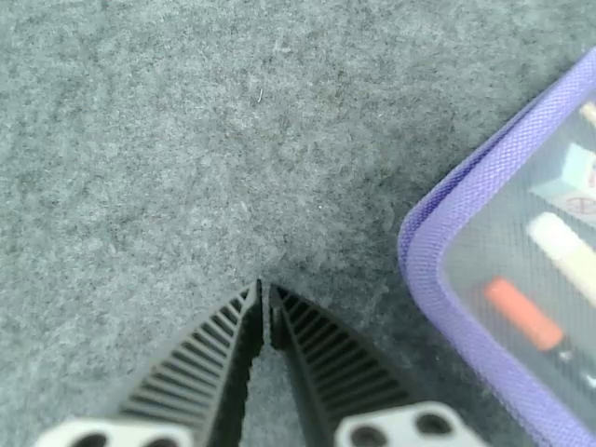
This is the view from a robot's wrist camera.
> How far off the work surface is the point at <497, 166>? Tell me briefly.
Relative to the work surface, the height of the point at <497, 166> is 2.8 centimeters.
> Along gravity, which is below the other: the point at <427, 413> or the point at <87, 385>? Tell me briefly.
The one that's lower is the point at <87, 385>.
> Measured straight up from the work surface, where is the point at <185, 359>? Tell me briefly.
Measured up from the work surface, the point at <185, 359> is at 5.5 centimeters.
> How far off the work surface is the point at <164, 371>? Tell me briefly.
Measured up from the work surface, the point at <164, 371> is at 5.8 centimeters.
